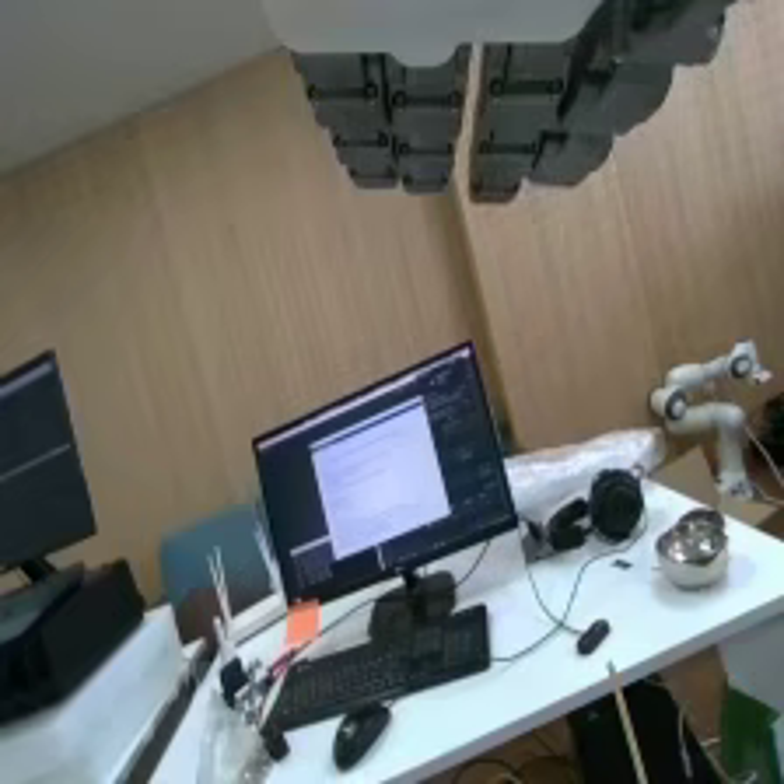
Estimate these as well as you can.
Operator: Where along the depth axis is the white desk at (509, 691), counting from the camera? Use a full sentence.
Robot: The distance from the camera to the white desk at (509, 691) is 0.750 metres.
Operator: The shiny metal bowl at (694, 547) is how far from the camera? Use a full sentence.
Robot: From the lens, the shiny metal bowl at (694, 547) is about 0.803 metres away.
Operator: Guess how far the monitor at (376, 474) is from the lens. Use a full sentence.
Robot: The estimated depth of the monitor at (376, 474) from the camera is 1.075 metres.
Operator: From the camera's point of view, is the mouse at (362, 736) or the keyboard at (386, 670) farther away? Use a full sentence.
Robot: Of the keyboard at (386, 670) and the mouse at (362, 736), the camera is farther from the keyboard.
